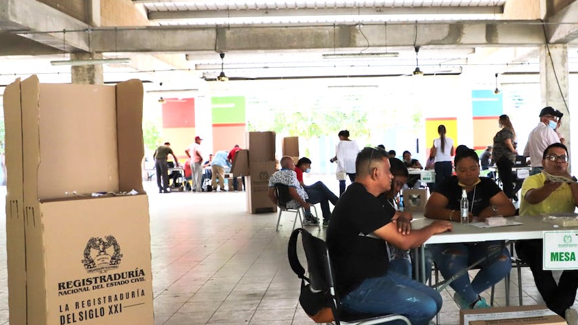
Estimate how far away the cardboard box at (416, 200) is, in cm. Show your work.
Edge pixels: (414, 188), (414, 213)
Real size ≈ 20.3 cm
Size in the image = 213 − 188 = 25 px
Focal length ≈ 630 px
Distance = focal length × real size ÷ size in the image = 630 × 20.3 ÷ 25 = 511.6 cm
